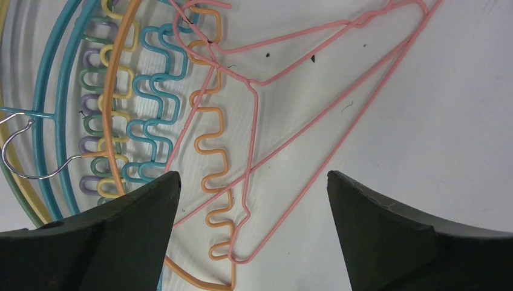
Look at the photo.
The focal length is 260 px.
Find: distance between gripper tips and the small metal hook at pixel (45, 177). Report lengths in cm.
24.4
